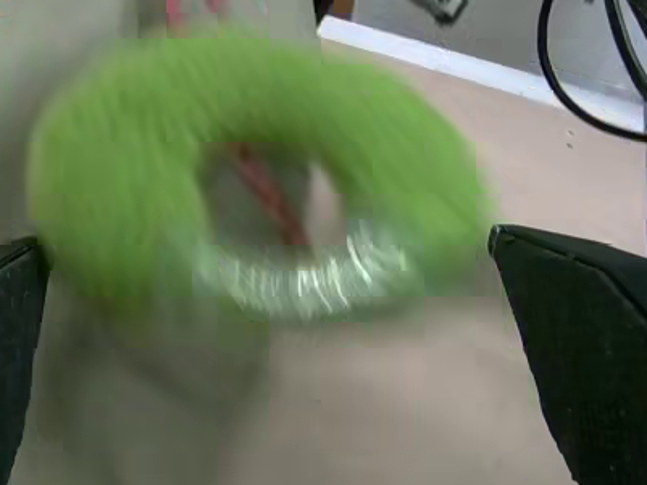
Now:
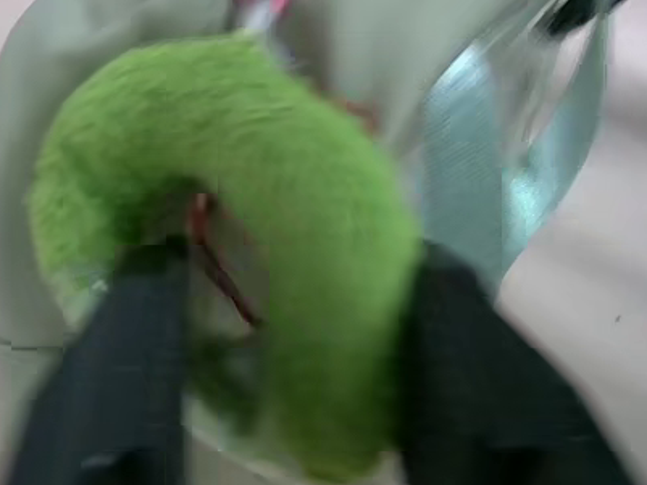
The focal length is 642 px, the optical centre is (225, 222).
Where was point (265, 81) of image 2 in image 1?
moved
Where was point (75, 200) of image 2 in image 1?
moved
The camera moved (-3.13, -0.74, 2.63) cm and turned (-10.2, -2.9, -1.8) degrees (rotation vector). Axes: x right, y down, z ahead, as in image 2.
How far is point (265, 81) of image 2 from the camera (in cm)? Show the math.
Same point in image 1: it moved, so can't triangulate
Estimated depth ~ 8.7 cm
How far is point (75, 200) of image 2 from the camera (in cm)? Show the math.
Same point in image 1: it moved, so can't triangulate
Estimated depth ~ 9.8 cm
